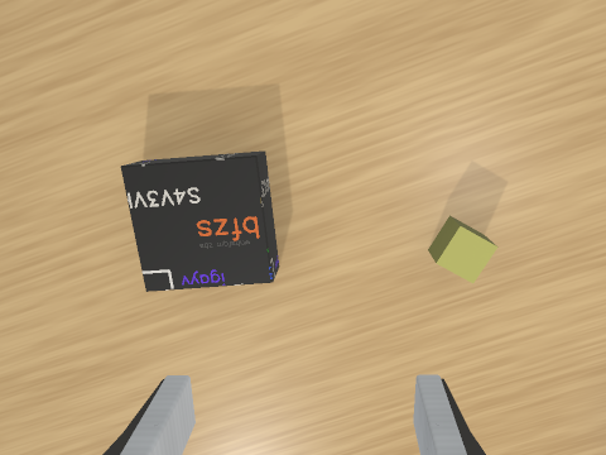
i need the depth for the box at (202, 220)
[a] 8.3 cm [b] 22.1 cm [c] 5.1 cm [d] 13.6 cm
[b]
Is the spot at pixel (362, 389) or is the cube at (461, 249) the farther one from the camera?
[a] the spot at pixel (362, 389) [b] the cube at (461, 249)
[a]
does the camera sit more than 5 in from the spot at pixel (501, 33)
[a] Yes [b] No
[a]
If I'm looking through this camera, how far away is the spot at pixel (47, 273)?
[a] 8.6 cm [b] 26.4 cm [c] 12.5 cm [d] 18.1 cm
[b]
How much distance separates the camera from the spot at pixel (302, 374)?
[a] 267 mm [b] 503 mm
[a]
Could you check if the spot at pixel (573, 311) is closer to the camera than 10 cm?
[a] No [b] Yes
[a]
